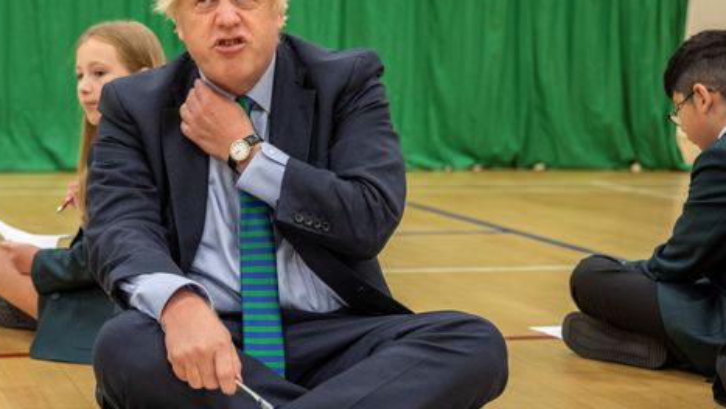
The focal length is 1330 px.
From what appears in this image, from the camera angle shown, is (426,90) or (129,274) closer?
(129,274)

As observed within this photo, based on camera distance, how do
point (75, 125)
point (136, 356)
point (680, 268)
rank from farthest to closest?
point (75, 125)
point (680, 268)
point (136, 356)

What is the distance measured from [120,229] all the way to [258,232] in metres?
0.23

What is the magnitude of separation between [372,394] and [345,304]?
27 centimetres

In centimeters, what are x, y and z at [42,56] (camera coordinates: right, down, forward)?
(-181, -84, 747)

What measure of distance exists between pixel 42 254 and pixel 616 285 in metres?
1.37

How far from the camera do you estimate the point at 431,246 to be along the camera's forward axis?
513 centimetres

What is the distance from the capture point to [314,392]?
2.12 metres

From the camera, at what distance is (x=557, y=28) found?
8.77 metres

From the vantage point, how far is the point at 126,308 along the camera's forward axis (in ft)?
7.12

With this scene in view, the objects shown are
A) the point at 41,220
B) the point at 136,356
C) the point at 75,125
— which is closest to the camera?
the point at 136,356

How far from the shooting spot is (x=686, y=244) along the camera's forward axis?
3.06 m

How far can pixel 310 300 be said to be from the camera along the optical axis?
2.31 metres

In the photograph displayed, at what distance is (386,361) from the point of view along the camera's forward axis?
2.14 metres

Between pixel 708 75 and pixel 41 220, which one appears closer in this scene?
pixel 708 75

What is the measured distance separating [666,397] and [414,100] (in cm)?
565

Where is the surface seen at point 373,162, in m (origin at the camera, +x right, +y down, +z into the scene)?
(0.02, -0.07, 2.23)

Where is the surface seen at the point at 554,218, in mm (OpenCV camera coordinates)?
(870, 65, 6155)

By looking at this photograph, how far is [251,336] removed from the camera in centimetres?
221

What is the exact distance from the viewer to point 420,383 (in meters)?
2.12

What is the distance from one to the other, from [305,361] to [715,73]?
1381mm

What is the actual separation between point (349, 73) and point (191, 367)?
0.62 meters
